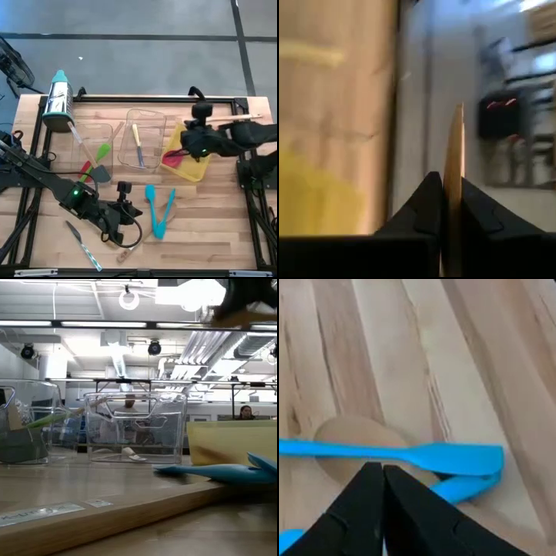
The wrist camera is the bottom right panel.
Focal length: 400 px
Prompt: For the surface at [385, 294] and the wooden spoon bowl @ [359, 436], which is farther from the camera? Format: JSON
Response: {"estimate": "surface at [385, 294]"}

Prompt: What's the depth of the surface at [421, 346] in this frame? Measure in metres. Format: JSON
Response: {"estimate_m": 0.376}

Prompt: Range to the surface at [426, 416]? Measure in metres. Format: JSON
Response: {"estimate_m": 0.340}

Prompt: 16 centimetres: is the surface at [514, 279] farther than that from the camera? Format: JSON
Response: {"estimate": true}

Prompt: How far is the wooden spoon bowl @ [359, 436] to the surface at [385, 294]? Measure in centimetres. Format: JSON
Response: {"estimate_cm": 16.8}

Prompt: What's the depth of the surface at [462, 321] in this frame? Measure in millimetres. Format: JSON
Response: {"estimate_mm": 385}

